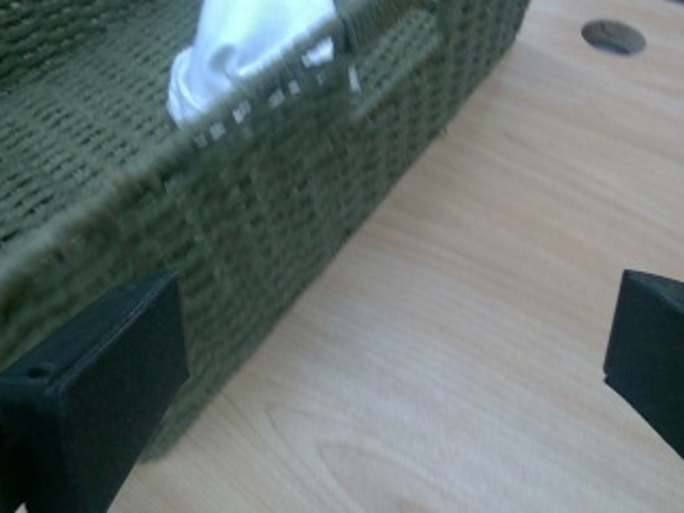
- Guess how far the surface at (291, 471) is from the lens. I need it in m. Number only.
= 0.191
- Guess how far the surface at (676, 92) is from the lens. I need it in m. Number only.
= 0.325
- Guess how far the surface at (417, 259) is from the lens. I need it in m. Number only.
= 0.247
